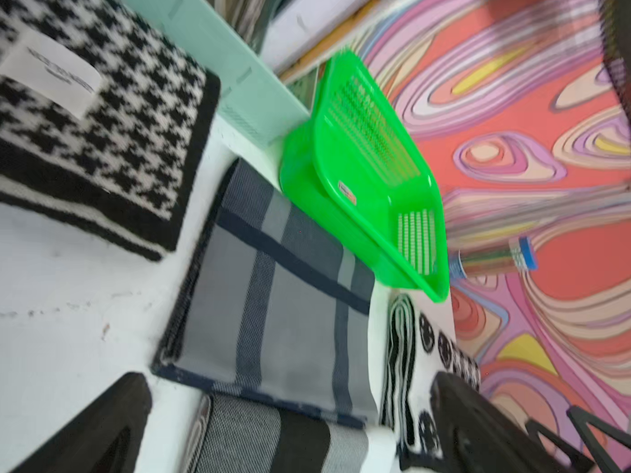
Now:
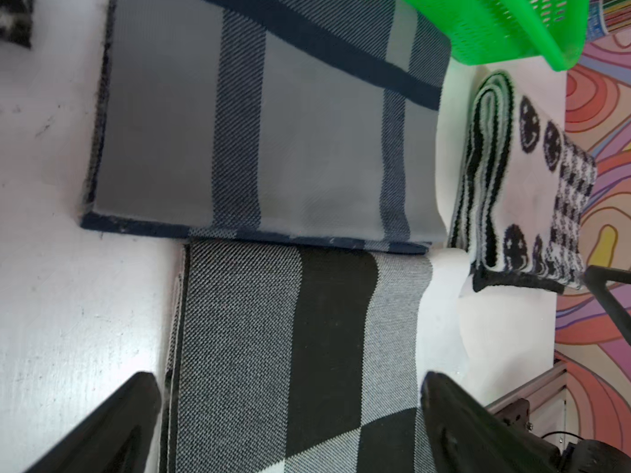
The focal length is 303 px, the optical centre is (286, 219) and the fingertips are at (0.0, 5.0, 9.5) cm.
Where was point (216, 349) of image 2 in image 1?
out of view
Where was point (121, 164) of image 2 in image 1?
[192, 335]
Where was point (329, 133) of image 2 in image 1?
[303, 326]
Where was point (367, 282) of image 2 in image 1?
[322, 447]
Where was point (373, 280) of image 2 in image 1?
[326, 447]
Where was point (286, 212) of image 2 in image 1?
[275, 379]
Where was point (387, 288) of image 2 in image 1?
[336, 455]
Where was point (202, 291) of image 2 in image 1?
[216, 433]
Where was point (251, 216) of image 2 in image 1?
[255, 378]
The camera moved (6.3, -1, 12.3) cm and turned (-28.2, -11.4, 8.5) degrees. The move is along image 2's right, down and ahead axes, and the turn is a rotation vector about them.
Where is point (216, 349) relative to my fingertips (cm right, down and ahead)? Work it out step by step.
Same point in image 1: out of view, so can't triangulate
Depth ≈ 18.9 cm
Right of the camera ≈ -4.4 cm
Down from the camera ≈ 7.6 cm
From the fingertips = (right, down, depth) − fingertips = (-4.4, 7.6, 18.9) − (0.0, 5.0, 9.5) = (-4.4, 2.6, 9.4) cm
Would the fingertips close on that exact spot? no
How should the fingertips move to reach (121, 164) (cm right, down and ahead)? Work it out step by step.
Same point in image 1: (192, 335)
Lens distortion: small
Without the rotation = (192, 335) rotated by (28.2, 11.4, -8.5) degrees = (265, 186)
Parallax in x = 265 − 121 = 144 px
Pixels from centre = 265 − 286 = -21 px
Depth = (focal length × move right − pixels from centre × move ahead) / parallax = (303 × 6.3 − (-21) × 12.3) / 144 = (1908.9 − (-258.3)) / 144 = 2167.2 / 144 = 15.0 cm
Right of the camera = (x − centre x) × depth / focal length = (121 − 286) × 15.0 / 303 = -8.2 cm
Down from the camera = (y − centre y) × depth / focal length = (164 − 219) × 15.0 / 303 = -2.7 cm
From the fingertips = (right, down, depth) − fingertips = (-8.2, -2.7, 15.0) − (0.0, 5.0, 9.5) = (-8.2, -7.7, 5.5) cm
Would the fingertips close on that exact spot? no
